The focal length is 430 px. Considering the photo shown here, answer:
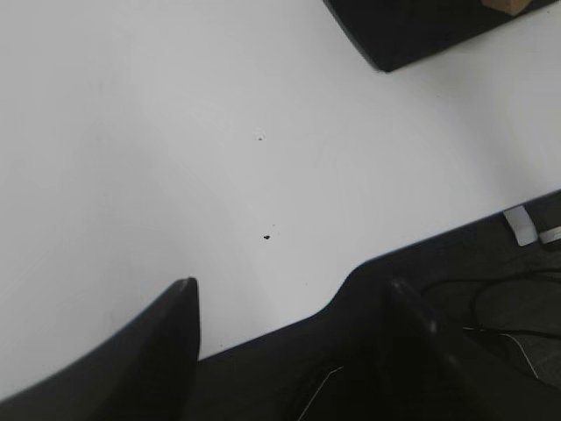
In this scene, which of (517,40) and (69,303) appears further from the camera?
(517,40)

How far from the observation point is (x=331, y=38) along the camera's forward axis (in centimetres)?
39.0

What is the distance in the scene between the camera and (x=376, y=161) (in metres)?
0.34

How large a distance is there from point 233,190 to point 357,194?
0.10 m

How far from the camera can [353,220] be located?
12.74 inches

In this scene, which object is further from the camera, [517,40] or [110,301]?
[517,40]

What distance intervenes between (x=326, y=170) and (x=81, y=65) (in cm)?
22.0

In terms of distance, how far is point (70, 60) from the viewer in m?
0.36

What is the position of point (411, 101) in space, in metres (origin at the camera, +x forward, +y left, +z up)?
(0.373, -0.111, 0.084)

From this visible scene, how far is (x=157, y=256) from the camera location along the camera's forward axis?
305mm

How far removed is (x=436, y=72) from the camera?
0.39 metres

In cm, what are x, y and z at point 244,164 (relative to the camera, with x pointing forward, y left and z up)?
(33.4, 3.0, 2.7)

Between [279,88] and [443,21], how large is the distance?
0.512ft

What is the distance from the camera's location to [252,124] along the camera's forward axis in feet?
1.14

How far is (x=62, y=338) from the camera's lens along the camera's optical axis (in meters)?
0.28

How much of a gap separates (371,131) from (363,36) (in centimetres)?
9.5

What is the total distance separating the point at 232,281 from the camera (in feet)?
0.99

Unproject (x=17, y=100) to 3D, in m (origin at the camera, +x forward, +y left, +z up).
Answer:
(0.341, 0.208, 0.077)

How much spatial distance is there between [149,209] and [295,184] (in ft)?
0.36

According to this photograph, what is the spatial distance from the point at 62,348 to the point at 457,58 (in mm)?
394
